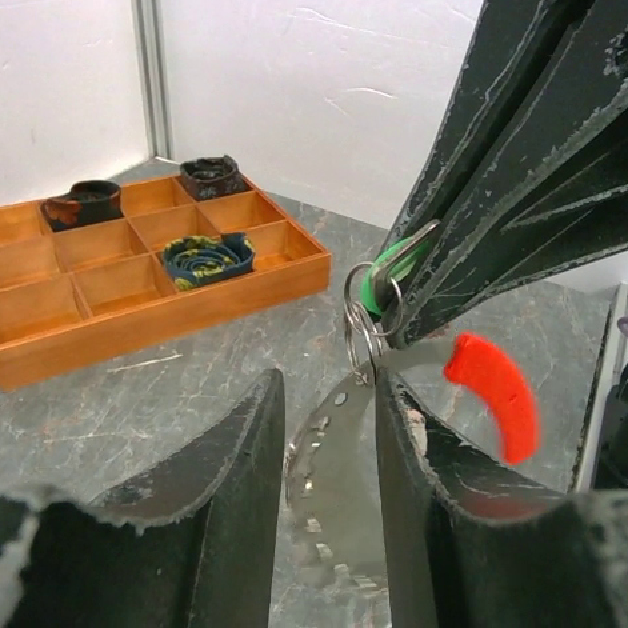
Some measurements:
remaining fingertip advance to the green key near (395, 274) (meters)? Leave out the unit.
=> 0.010
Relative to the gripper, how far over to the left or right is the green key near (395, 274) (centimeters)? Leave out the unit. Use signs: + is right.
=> 1.5
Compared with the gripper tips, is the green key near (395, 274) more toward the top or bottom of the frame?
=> top
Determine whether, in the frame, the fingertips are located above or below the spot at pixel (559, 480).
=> above
